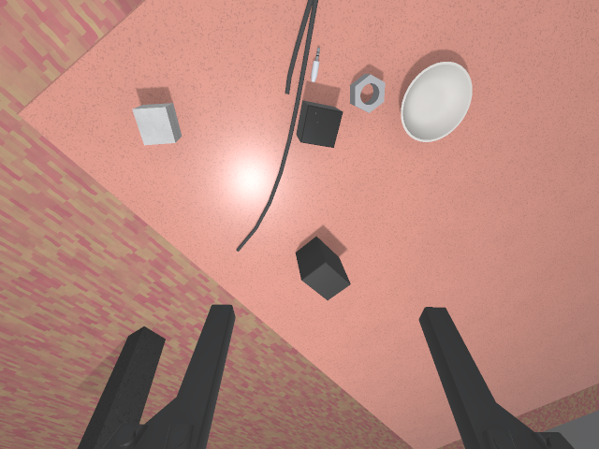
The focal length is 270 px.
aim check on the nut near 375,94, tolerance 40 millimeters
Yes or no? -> No
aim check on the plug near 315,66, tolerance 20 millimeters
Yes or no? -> No
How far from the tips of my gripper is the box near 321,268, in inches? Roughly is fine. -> Approximately 12 inches
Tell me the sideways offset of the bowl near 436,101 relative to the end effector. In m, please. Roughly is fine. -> Right: 0.17 meters
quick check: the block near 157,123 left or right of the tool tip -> Left
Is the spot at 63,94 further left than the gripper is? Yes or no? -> Yes
